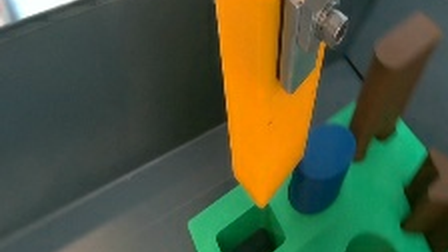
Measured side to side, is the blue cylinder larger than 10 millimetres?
yes
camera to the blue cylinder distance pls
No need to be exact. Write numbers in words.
two hundred forty millimetres
